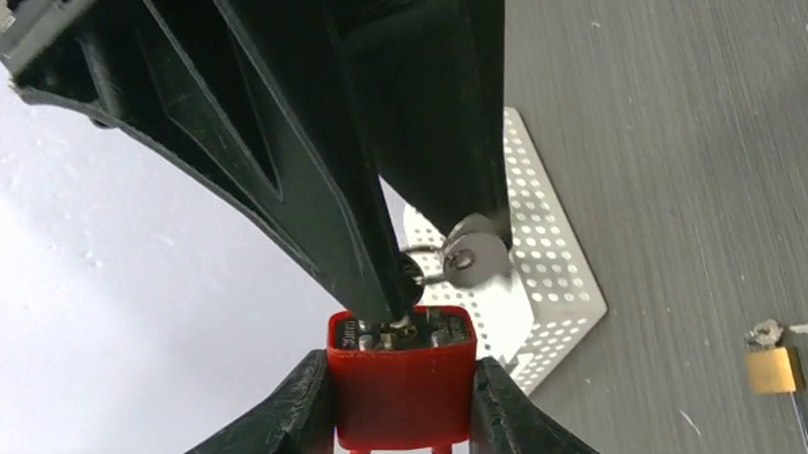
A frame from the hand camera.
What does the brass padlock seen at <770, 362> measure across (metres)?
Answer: around 0.028 m
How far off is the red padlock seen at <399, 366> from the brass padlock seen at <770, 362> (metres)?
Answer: around 0.310 m
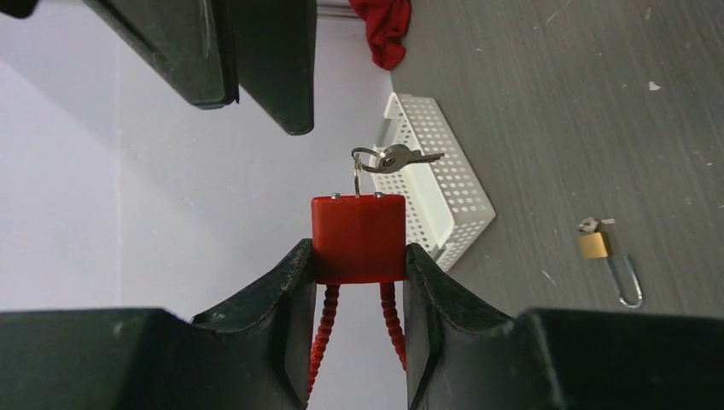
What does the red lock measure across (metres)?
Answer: around 0.032 m
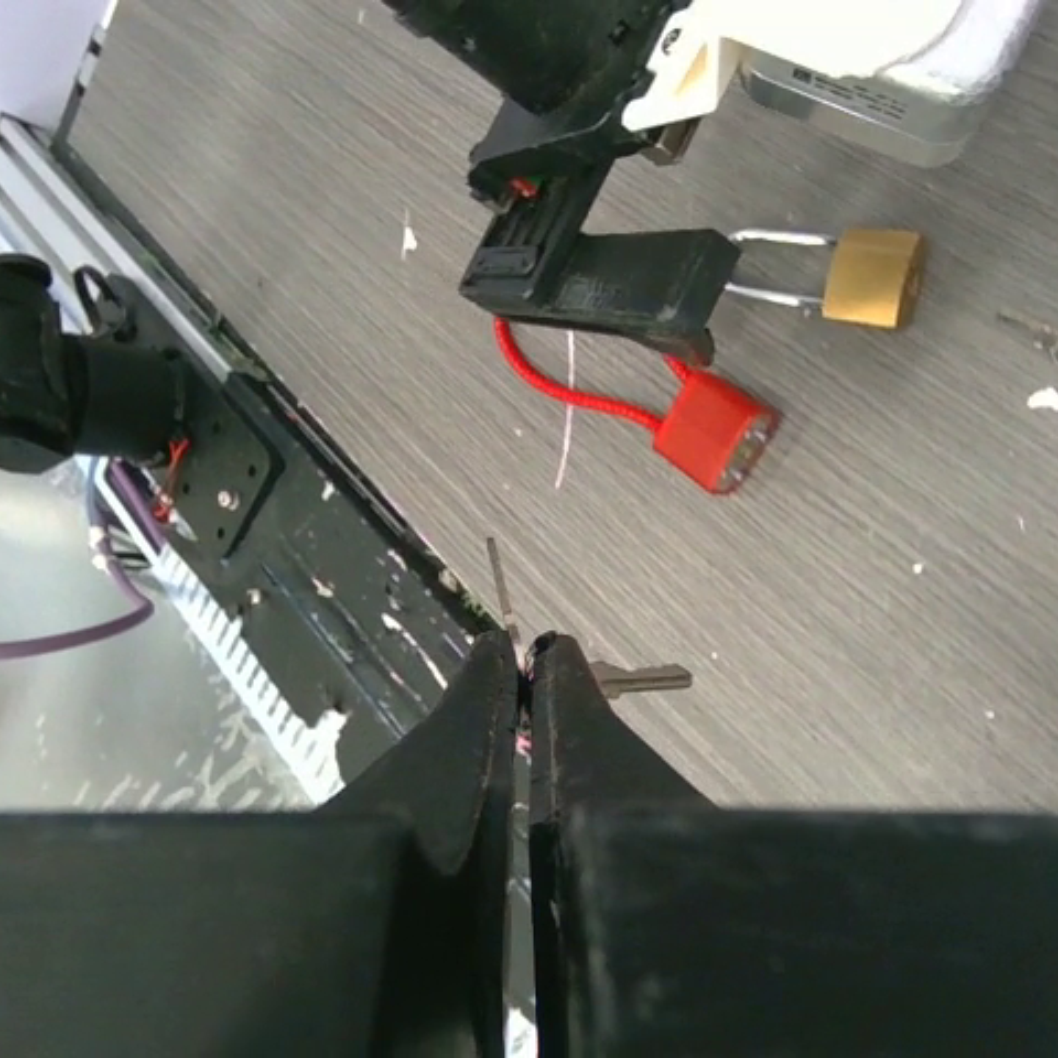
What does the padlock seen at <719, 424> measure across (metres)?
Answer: around 0.035 m
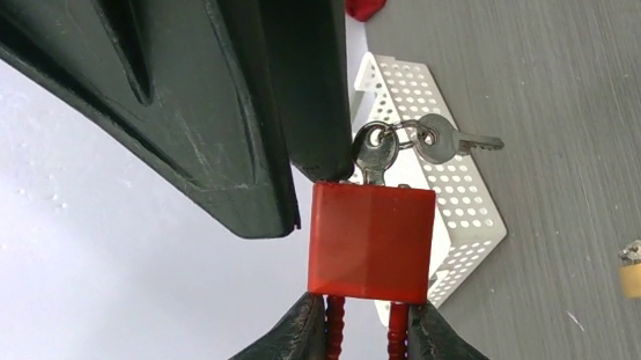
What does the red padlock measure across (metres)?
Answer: around 0.031 m
